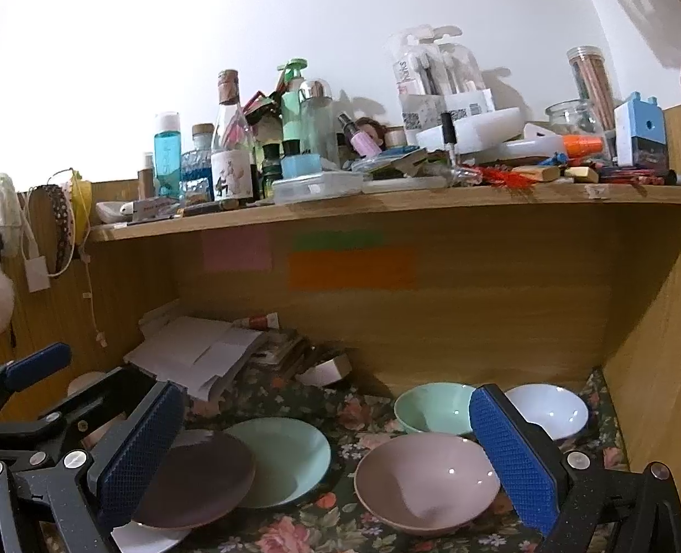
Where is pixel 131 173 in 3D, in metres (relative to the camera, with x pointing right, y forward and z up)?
(-0.471, 0.646, 0.240)

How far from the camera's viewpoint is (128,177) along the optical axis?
649 millimetres

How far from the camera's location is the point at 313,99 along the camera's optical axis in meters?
0.373

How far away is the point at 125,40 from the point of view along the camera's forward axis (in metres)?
0.569

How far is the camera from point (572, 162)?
0.777ft

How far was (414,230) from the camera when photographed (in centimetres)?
48.4

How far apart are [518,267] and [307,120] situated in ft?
1.150

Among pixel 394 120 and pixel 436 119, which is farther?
pixel 394 120

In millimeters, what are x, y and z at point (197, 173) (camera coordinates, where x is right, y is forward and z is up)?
(-169, 370, 125)

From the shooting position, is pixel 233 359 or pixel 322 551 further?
pixel 233 359

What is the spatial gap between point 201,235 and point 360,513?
1.739ft

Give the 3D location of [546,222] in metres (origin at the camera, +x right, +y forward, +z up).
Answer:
(0.293, 0.417, 0.080)

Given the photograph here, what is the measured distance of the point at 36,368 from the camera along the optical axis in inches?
5.93

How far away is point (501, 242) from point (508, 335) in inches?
5.61

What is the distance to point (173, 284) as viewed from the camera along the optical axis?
63.2cm

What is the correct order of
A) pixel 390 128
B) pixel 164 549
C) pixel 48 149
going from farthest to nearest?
pixel 48 149 → pixel 390 128 → pixel 164 549

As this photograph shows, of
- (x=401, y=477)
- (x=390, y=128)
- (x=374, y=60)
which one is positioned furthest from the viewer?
(x=374, y=60)

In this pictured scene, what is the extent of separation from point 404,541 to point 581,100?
1.674 ft

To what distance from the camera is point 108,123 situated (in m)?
0.641

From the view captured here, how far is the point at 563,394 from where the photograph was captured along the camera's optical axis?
0.425 m

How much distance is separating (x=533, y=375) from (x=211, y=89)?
0.755 metres

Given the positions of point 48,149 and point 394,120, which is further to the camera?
point 48,149

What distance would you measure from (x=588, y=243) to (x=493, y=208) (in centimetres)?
15.8
